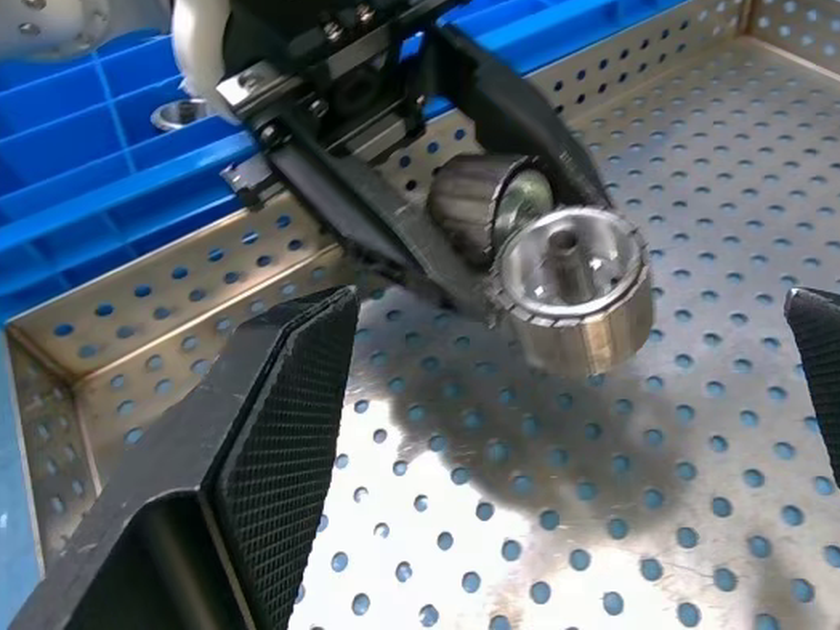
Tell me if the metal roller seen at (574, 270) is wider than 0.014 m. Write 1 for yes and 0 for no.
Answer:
1
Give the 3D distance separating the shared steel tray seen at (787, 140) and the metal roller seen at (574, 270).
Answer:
0.216 m.
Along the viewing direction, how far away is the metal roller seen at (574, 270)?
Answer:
0.144 m.
